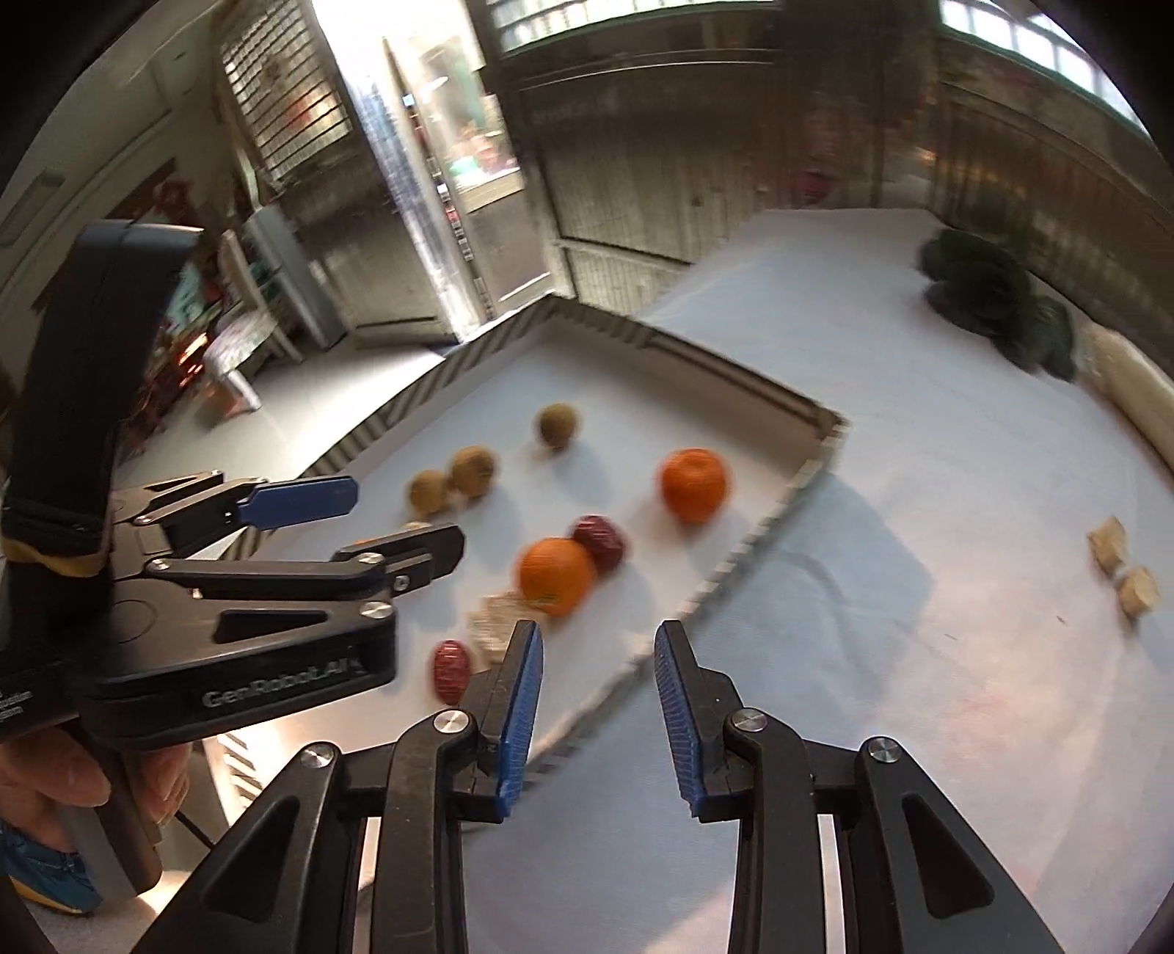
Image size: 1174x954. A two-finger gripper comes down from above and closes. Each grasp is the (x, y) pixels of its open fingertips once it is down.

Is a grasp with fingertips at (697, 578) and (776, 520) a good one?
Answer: No

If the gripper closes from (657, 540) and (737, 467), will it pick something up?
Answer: Yes

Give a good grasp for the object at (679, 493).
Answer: [[637, 500], [752, 499]]

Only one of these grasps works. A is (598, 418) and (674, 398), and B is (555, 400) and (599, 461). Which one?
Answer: B

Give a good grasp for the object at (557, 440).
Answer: [[528, 414], [599, 460]]

